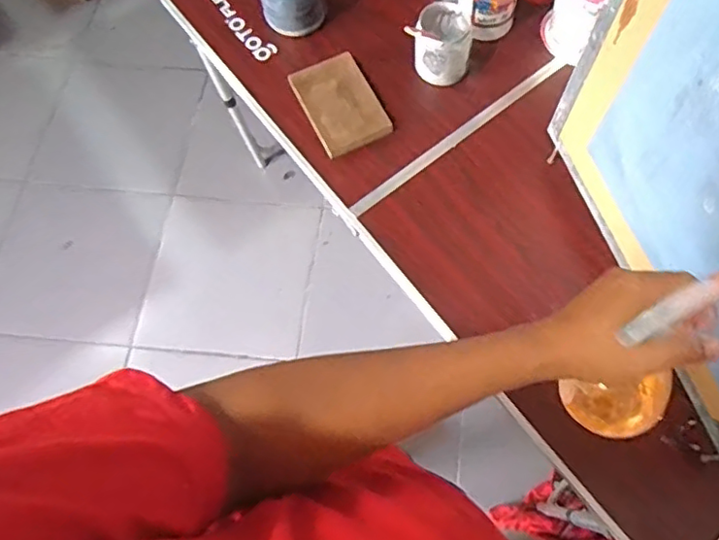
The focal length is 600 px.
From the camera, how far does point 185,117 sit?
5.596 ft

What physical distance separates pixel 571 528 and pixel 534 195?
2.688 ft

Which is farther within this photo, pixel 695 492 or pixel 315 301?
pixel 315 301

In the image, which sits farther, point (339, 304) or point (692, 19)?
point (339, 304)

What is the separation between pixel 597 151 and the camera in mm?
671

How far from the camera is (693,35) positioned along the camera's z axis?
45.1cm

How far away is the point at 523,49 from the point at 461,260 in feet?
1.260

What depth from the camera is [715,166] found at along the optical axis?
484mm

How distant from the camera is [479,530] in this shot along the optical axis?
1.299 ft

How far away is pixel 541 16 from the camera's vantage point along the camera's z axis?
91.0cm

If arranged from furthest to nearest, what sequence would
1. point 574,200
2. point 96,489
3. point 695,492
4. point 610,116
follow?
point 574,200, point 695,492, point 610,116, point 96,489

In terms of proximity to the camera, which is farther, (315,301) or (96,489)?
(315,301)

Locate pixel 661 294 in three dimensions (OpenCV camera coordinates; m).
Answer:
(0.212, 0.017, 0.401)

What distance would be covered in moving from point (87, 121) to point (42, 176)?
0.179 meters

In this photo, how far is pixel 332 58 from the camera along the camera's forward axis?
2.961 feet

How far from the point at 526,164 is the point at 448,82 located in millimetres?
178

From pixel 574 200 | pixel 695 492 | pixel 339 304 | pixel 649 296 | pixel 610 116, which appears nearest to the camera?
pixel 649 296

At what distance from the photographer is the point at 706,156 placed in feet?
1.610

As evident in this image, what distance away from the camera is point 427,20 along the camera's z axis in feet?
2.828

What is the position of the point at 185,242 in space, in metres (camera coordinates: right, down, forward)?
(-0.438, -0.082, 1.613)

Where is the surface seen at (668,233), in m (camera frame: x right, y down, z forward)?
(0.335, -0.040, 0.610)

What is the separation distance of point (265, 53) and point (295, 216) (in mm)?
666

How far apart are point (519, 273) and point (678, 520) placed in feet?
1.108
